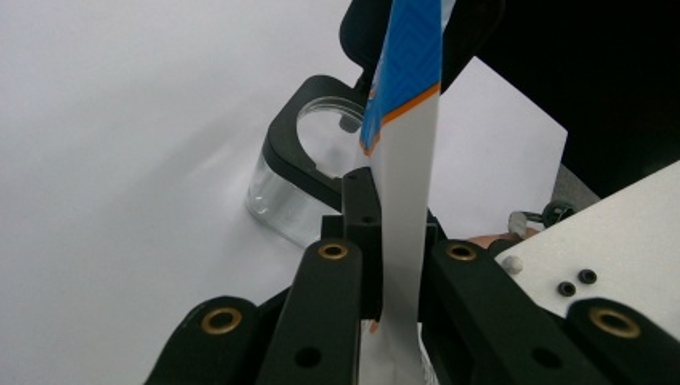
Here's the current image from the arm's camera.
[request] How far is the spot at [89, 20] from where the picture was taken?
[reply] 26.4 cm
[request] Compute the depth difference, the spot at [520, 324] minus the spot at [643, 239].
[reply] -4.5 cm
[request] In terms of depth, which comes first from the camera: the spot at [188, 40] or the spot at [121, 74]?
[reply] the spot at [121, 74]
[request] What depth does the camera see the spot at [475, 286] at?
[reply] 6.4 cm
